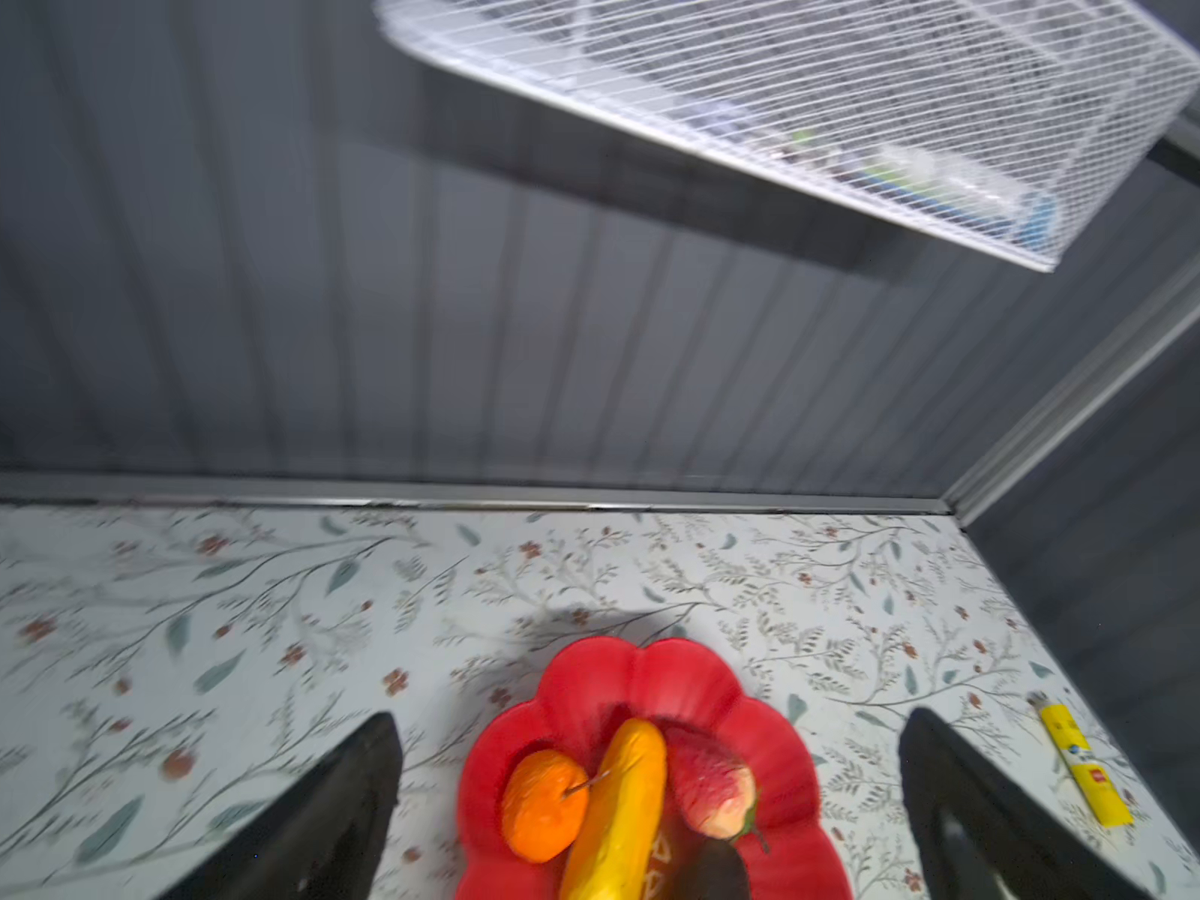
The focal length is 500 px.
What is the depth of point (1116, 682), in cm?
60.0
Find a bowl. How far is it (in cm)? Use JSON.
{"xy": [606, 682], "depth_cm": 38.0}
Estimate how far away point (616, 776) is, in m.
0.33
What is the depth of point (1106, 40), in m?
0.24
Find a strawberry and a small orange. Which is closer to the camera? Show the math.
Strawberry: at (711, 779), depth ≈ 33.4 cm
Small orange: at (541, 820), depth ≈ 29.6 cm
Depths: 29.6 < 33.4
Closer to the camera: small orange
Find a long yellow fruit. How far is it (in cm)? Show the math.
Location: (611, 848)
Opposite edges: (588, 806), (658, 823)
Size in pixels = √((658 − 588)² + (823 − 806)²) = 72 px
Actual size ≈ 4.5 cm
Depth = focal length × actual size ÷ size in pixels = 500 × 4.5 ÷ 72 = 31.2 cm
